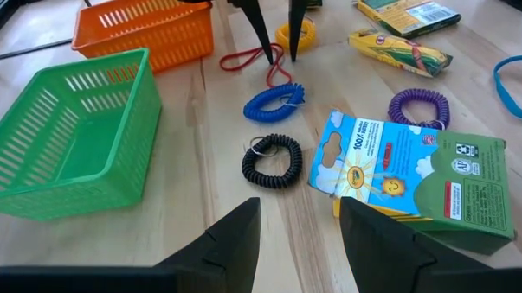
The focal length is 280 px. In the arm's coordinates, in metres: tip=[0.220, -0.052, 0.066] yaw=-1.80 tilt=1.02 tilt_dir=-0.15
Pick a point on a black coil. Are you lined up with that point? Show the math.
Black coil: pixel (273, 160)
Spot straight below the gripper: (312, 270)
Error right in the image ≈ -0.025 m
Error up in the image ≈ 0.089 m
Image right, in the arm's axes = (cos(yaw), sin(yaw)) = (cos(-1.80), sin(-1.80)) = (-0.227, -0.974)
Image up, in the arm's axes = (-sin(yaw), cos(yaw)) = (0.974, -0.227)
Move = error right × image right + error up × image up = -0.025 × (-0.227, -0.974) + 0.089 × (0.974, -0.227) = (0.092, 0.004) m
New position = tip + move = (0.220, -0.052) + (0.092, 0.004) = (0.312, -0.048) m
Length of the move = √(0.092² + 0.004²) = 0.092 m
Lined up (within 0.02 m)? 0.092 ≥ 0.02, so no
